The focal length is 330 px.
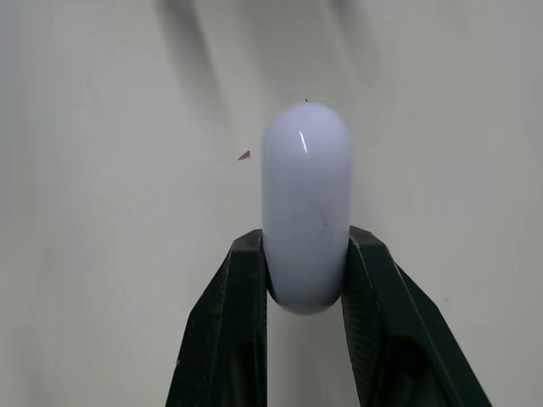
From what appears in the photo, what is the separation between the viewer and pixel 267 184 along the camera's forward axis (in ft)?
0.245

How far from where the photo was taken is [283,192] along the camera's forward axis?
72 millimetres

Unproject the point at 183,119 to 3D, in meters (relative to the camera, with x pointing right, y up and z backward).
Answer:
(-0.043, 0.041, -0.158)

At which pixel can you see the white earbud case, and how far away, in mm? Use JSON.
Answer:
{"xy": [305, 196], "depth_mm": 71}

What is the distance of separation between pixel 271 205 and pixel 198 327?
0.030 metres

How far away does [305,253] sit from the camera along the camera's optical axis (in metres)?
0.074

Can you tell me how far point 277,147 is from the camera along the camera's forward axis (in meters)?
0.072

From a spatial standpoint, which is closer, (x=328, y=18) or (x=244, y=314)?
(x=244, y=314)

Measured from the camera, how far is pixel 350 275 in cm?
7.8

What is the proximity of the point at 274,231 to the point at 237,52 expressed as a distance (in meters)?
0.124

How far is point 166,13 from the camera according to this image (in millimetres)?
164

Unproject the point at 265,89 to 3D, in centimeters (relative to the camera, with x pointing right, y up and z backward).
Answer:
(-0.4, 5.7, -16.5)

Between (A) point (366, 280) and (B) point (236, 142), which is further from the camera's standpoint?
(B) point (236, 142)

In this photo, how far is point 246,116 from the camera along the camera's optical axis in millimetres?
162

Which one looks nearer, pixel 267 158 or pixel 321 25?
pixel 267 158

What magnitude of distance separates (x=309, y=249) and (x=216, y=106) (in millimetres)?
111

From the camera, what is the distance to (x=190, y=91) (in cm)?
16.1
